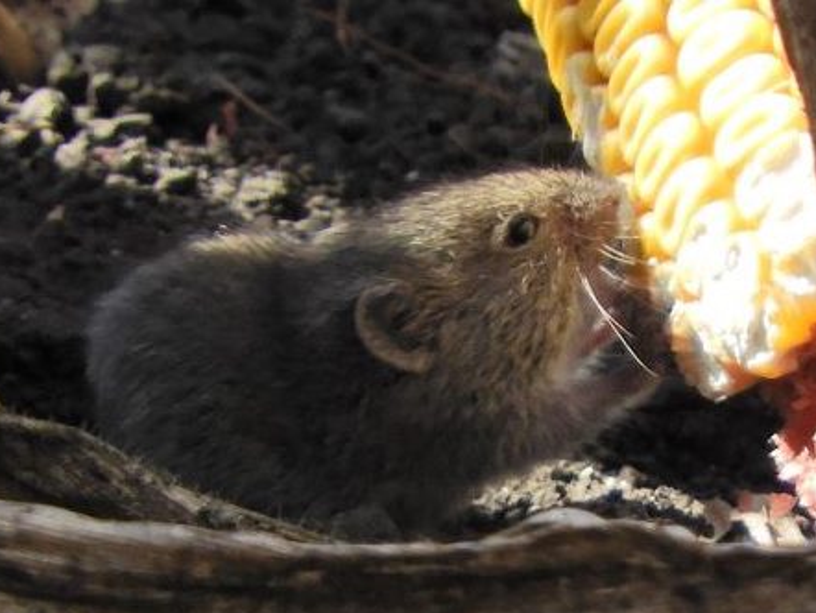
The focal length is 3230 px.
grip width for the mouse at pixel 383,351 (m):
0.035
